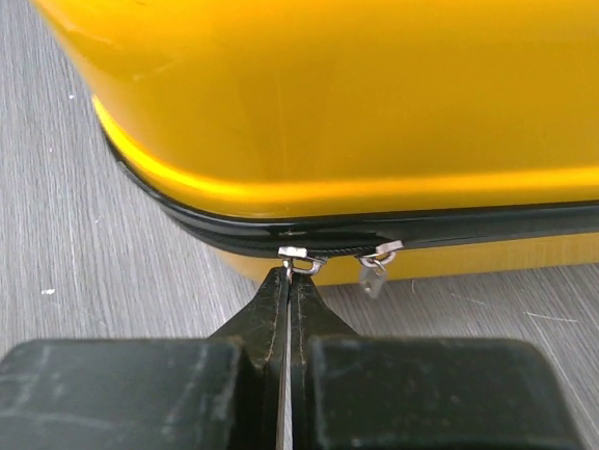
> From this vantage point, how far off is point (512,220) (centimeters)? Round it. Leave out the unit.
12
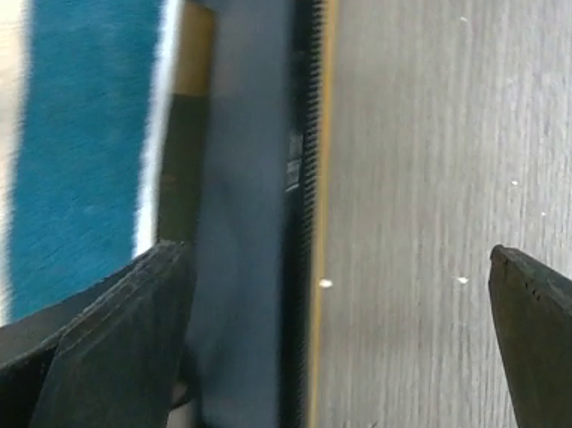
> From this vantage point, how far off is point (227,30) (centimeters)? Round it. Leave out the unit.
22
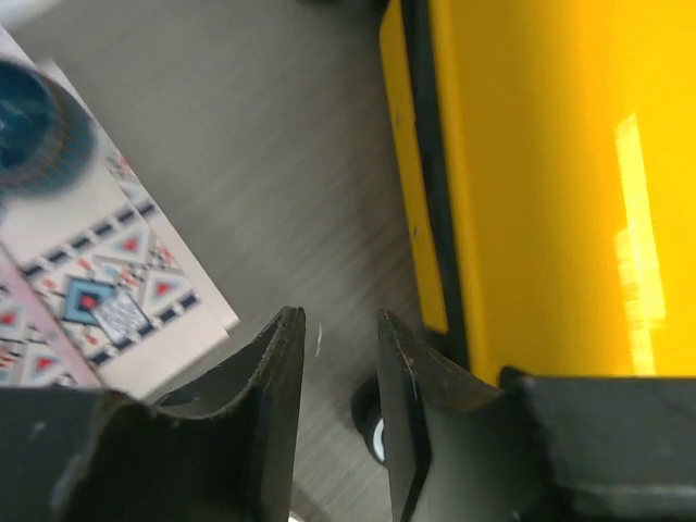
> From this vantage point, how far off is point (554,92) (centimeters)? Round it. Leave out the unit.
16
